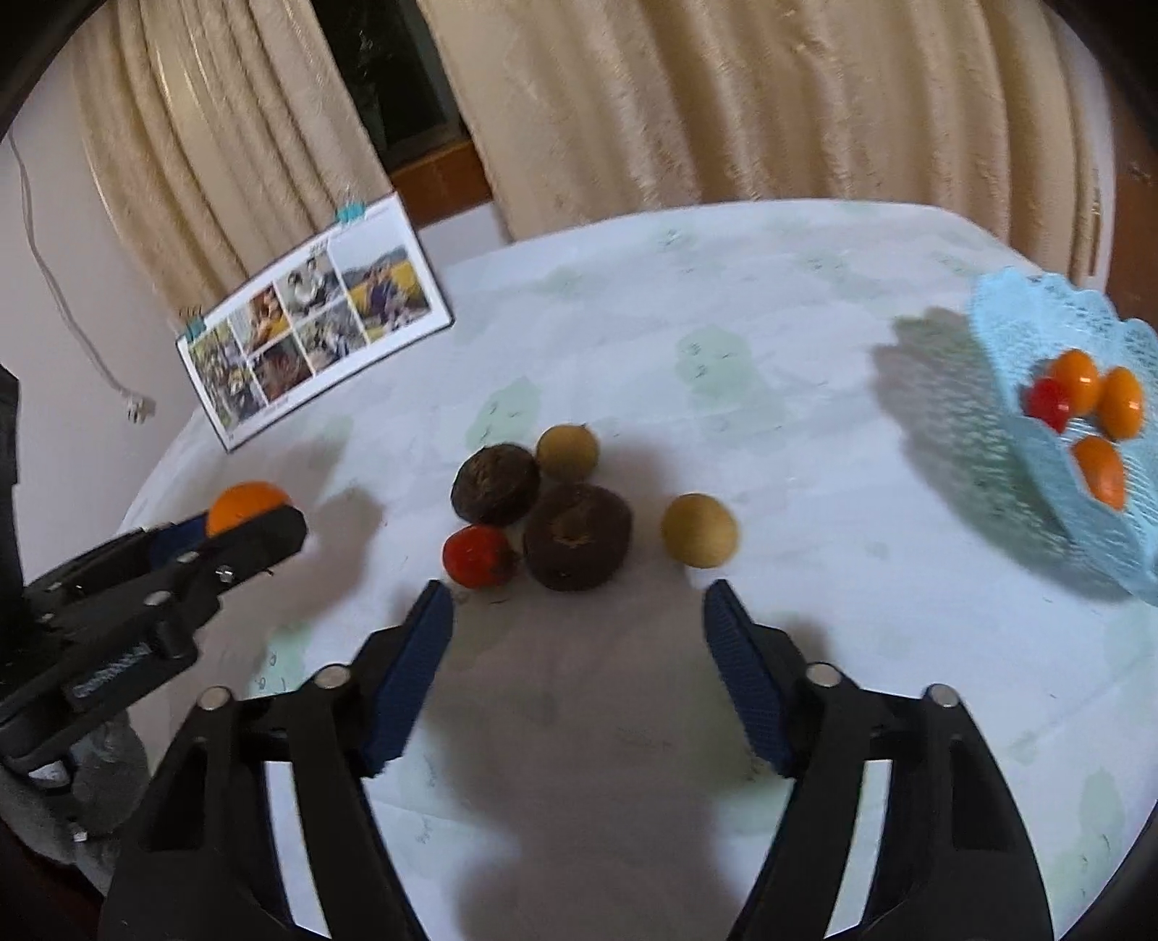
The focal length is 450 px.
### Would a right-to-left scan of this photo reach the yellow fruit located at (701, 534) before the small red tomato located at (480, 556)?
Yes

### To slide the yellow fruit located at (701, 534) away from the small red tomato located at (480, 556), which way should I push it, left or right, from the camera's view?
Right

